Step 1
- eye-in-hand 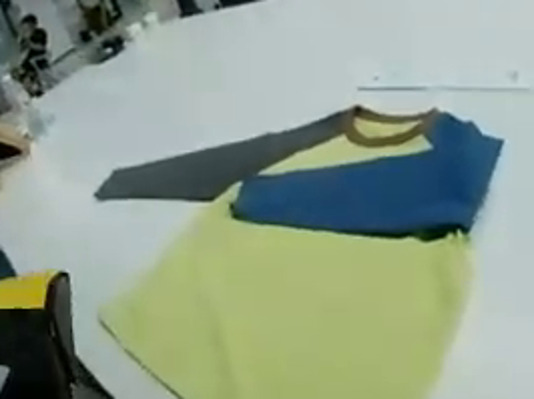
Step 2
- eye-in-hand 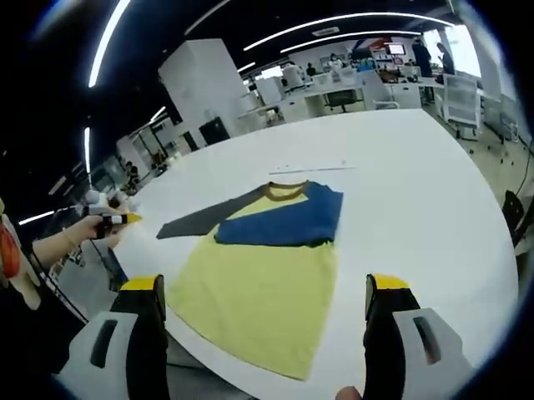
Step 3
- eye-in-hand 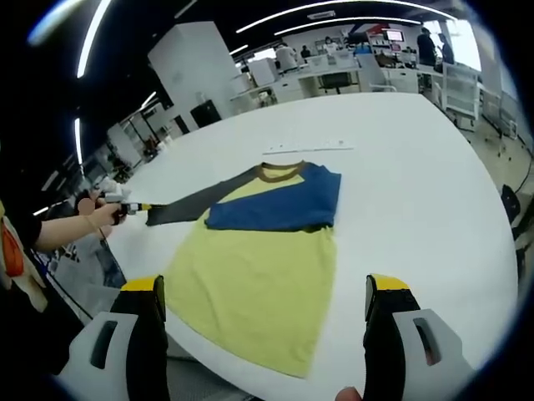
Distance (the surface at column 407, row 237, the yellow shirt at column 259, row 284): 259 millimeters.
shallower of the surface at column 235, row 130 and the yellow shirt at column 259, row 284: The yellow shirt at column 259, row 284.
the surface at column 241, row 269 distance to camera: 301 millimeters.
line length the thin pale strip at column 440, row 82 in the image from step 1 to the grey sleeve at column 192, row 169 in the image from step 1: 412 millimeters.
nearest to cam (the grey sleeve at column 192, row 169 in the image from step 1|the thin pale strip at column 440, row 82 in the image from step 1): The thin pale strip.
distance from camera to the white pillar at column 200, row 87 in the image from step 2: 2510 millimeters.
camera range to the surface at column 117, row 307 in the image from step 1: 495 millimeters.
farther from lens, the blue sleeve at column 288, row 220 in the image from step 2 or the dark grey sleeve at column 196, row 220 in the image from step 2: The dark grey sleeve.
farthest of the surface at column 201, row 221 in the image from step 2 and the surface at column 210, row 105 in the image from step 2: The surface at column 210, row 105 in the image from step 2.
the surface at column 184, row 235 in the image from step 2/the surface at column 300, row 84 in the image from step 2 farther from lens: The surface at column 300, row 84 in the image from step 2.
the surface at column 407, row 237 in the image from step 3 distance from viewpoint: 215 millimeters.
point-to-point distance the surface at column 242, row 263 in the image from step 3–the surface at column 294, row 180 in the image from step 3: 226 millimeters.
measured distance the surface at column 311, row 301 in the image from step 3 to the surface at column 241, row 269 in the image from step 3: 139 millimeters.
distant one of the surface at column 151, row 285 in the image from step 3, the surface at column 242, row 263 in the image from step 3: The surface at column 242, row 263 in the image from step 3.
